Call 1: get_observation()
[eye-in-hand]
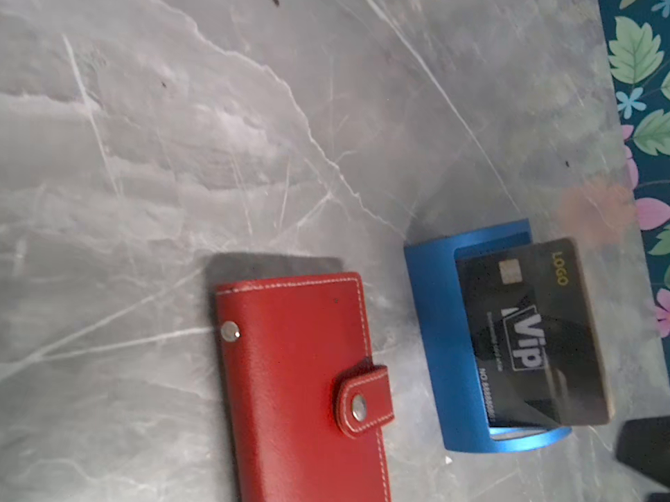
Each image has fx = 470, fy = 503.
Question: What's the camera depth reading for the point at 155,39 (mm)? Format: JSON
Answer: {"value_mm": 168}

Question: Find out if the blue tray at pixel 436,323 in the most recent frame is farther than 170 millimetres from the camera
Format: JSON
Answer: {"value": true}

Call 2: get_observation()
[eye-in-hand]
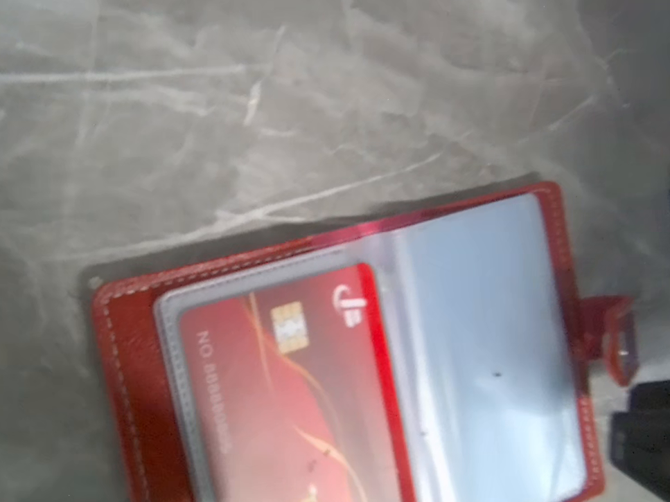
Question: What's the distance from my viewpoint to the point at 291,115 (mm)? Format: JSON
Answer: {"value_mm": 128}

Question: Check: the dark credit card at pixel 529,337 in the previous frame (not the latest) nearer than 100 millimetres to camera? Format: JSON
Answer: {"value": false}

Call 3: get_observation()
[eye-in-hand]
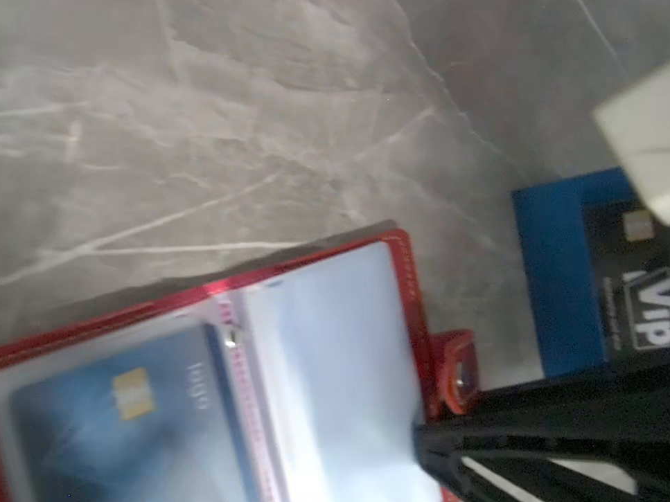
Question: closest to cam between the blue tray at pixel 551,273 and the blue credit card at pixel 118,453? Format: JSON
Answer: {"value": "blue credit card"}

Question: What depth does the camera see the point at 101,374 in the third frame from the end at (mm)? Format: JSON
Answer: {"value_mm": 131}

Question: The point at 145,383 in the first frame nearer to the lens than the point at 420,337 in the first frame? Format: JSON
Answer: {"value": true}

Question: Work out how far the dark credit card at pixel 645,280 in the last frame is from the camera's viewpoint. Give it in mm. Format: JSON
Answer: {"value_mm": 224}

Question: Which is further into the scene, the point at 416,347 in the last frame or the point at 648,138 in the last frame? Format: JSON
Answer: {"value": "point at 416,347 in the last frame"}

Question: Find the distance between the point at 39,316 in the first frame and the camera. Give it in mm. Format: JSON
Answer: {"value_mm": 120}

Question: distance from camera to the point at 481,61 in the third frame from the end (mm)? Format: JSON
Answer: {"value_mm": 380}

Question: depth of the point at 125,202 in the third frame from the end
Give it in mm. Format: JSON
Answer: {"value_mm": 147}

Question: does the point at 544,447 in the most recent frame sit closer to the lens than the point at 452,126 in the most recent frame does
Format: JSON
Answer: {"value": true}

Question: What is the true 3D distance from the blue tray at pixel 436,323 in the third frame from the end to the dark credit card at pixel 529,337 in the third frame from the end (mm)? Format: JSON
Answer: {"value_mm": 44}

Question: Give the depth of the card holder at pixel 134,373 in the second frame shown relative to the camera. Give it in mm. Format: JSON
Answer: {"value_mm": 98}

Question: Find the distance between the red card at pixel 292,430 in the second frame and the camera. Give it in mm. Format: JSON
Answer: {"value_mm": 116}

